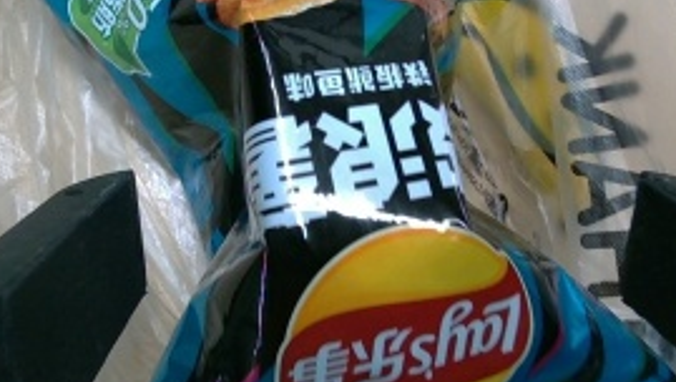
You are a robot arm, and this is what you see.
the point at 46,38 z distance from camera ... 197 mm
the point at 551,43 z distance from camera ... 208 mm
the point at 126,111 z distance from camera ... 207 mm
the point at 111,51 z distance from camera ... 159 mm
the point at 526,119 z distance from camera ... 221 mm
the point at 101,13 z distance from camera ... 155 mm
